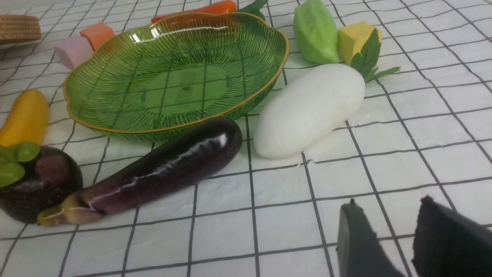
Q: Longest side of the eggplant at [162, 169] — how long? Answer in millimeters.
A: Approximately 151mm
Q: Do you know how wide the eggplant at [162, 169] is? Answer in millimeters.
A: Approximately 35mm
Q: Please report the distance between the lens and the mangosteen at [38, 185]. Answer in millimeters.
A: Approximately 267mm
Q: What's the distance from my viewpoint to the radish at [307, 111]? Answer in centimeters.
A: Approximately 29.5cm
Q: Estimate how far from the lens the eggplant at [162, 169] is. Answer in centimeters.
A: Approximately 27.8cm
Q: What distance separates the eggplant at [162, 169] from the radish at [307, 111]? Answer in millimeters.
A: Approximately 129mm
